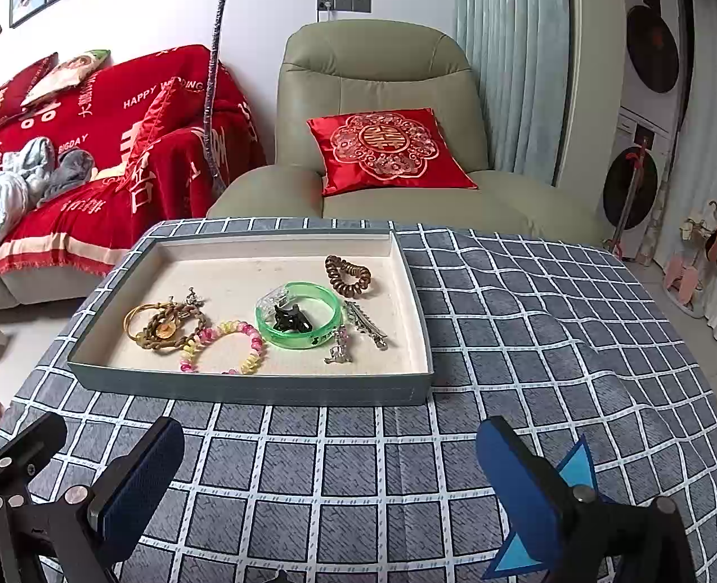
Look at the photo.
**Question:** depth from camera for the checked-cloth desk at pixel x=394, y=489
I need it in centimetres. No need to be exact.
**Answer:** 19 cm

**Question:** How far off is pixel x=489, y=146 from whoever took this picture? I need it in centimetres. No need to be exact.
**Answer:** 126 cm

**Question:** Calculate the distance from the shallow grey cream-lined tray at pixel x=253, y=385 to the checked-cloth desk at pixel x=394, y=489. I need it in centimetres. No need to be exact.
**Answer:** 12 cm

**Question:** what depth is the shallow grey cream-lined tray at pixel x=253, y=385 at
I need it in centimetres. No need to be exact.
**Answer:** 22 cm

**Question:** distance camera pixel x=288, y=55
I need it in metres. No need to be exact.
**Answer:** 1.07 m

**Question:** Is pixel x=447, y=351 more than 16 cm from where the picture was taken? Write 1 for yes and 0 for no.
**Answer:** 1

